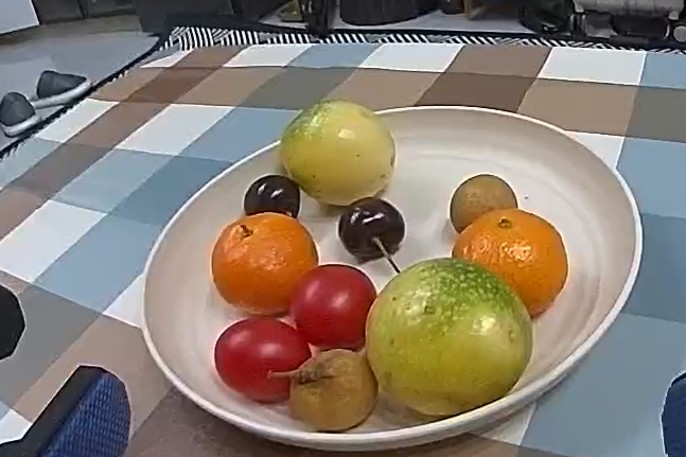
**Question:** Seen by the camera, which item is not farther right, the green fruit at (445, 330) or the tomato at (250, 349)?
**Answer:** the tomato

**Question:** If I want to set a napkin beside the tomato at (250, 349) on the side away from the green fruit at (445, 330), which side of the tomato at (250, 349) is that in the image, right or left?
**Answer:** left

**Question:** In a 1x2 grid whose cells are indexed by decreasing x, which cell contains the plate at (557, 176), column 1 or column 0?
**Answer:** column 0

